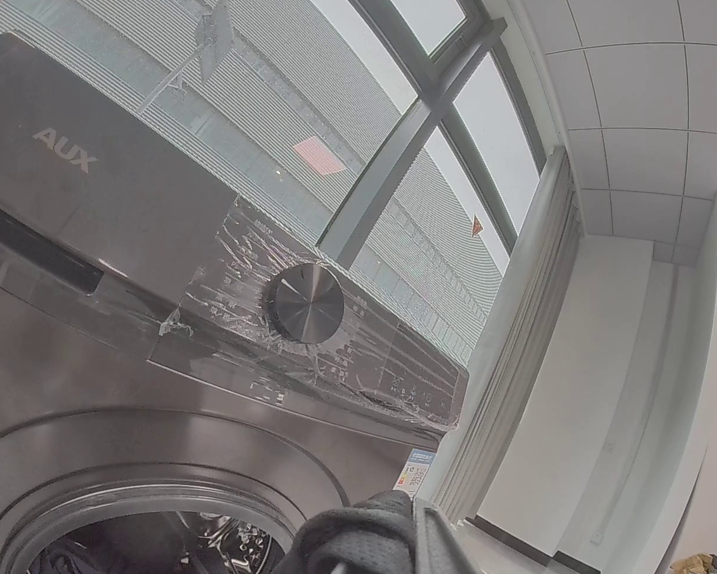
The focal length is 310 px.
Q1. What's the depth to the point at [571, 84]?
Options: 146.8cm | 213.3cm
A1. 146.8cm

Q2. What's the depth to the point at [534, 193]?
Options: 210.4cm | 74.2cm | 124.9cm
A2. 210.4cm

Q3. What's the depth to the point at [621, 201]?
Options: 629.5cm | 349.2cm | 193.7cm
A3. 193.7cm

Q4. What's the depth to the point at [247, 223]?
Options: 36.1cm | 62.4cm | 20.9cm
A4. 20.9cm

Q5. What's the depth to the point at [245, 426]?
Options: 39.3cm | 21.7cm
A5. 21.7cm

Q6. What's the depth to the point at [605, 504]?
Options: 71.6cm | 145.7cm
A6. 145.7cm

